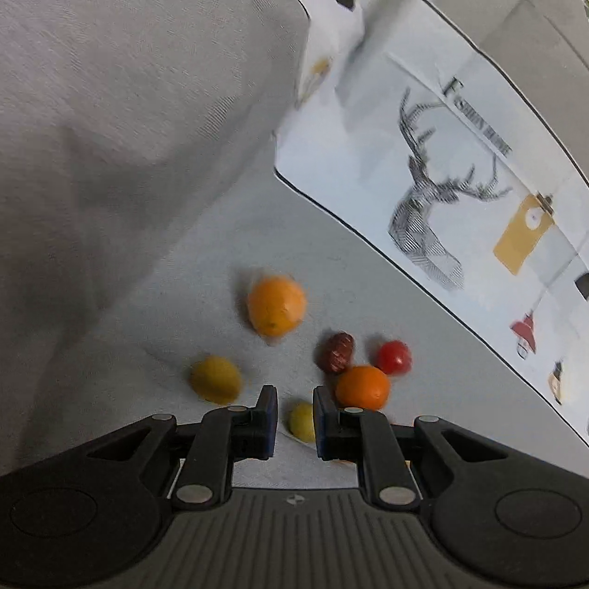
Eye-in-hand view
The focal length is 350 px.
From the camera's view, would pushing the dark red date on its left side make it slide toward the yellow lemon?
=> No
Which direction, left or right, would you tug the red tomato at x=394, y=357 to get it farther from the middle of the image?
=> Right
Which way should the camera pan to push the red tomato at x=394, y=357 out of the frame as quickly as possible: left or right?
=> Left
